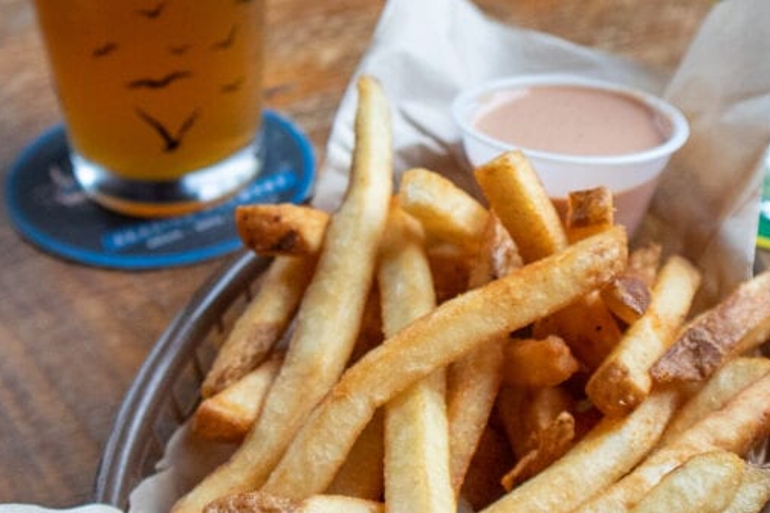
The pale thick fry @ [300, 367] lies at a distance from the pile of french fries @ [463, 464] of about 4.6 centimetres.
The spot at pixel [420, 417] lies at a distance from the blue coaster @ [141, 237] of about 17.3 centimetres.
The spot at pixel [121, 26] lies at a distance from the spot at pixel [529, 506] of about 21.6 centimetres.
